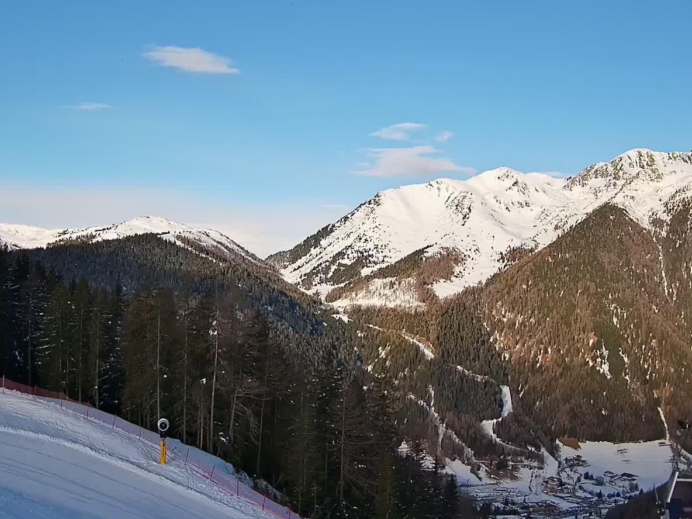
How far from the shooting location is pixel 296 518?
34128mm

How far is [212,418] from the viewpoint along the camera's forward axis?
142ft

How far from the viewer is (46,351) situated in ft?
168

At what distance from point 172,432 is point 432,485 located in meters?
16.7

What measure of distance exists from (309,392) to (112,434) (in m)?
13.3

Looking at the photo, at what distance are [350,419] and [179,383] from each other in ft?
34.0

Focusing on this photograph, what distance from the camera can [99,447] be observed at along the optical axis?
3081 cm

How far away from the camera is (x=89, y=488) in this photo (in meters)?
23.8

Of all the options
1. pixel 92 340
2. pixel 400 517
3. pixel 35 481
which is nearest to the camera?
pixel 35 481

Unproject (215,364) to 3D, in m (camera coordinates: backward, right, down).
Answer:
(-43.78, -7.43, 5.98)

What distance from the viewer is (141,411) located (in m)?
46.6

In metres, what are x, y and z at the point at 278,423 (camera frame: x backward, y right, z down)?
(-48.18, -4.25, 10.26)

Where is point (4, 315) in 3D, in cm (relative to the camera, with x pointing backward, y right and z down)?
(-5500, -2470, 408)

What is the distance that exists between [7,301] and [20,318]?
5.14 feet

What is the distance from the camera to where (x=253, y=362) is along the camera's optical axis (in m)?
46.3

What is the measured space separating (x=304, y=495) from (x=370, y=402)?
26.9 feet

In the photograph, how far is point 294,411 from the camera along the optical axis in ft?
149

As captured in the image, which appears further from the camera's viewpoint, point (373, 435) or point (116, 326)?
point (116, 326)

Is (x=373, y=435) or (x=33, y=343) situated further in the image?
(x=33, y=343)

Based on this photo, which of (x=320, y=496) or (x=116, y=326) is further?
(x=116, y=326)

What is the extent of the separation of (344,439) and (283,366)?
788cm

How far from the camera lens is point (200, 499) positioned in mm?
27013

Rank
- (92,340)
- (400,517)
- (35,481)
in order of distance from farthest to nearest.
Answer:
(92,340)
(400,517)
(35,481)
